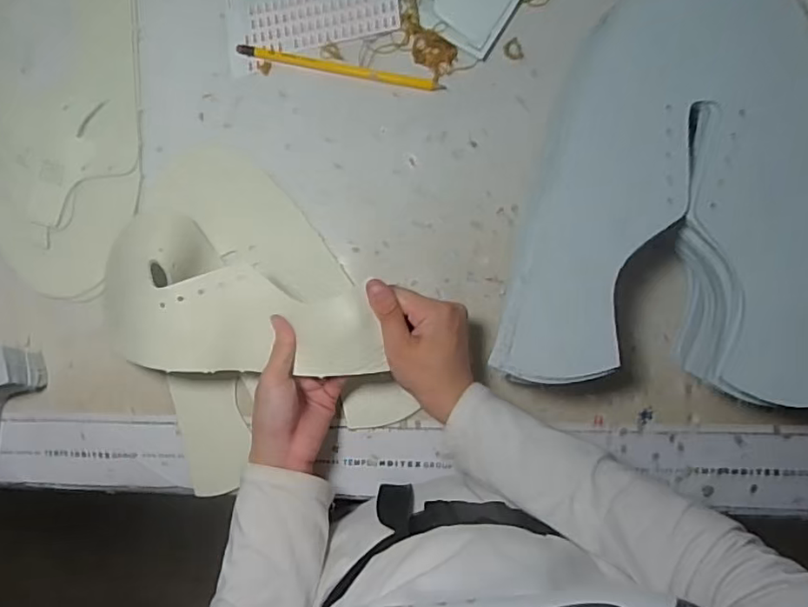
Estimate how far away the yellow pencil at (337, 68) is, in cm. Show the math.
Edges: (236, 49), (438, 86)
Actual span across the view: about 17.3 cm
Span in the image = sqrt((438 - 236)^2 + (86 - 49)^2) = 205 px
Focal length: about 580 px
Depth = focal length * actual span / span in the image = 580 * 17.3 / 205 = 48.9 cm
